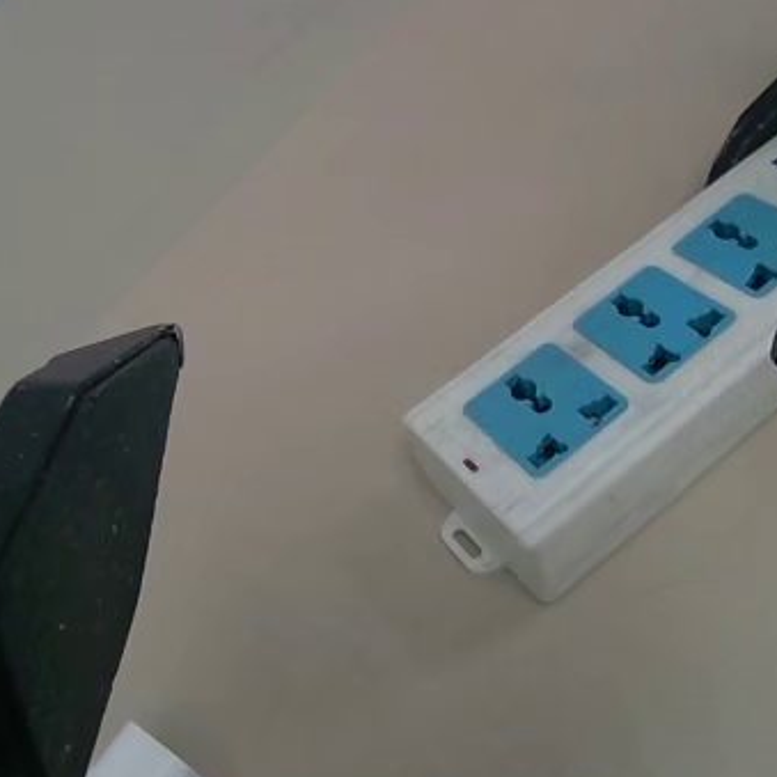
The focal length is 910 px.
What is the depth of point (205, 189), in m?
0.414
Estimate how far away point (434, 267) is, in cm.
33.7
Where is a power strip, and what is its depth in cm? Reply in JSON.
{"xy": [569, 436], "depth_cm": 23.5}
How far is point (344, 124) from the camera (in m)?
0.421
